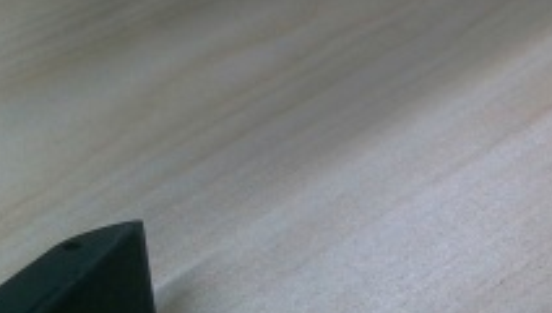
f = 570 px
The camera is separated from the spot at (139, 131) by 16.6 centimetres.
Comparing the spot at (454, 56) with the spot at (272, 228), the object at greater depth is the spot at (454, 56).
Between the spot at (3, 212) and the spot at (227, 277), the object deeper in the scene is the spot at (3, 212).
